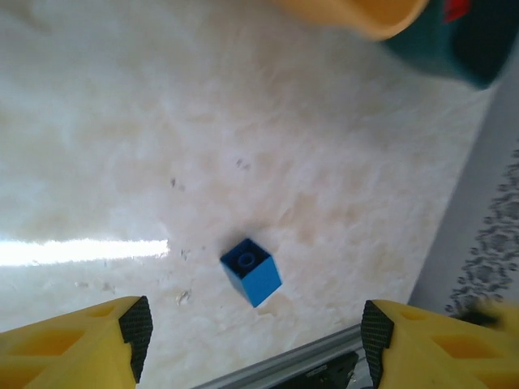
Straight-line range from the fingertips to the blue lego: 0.157 m.
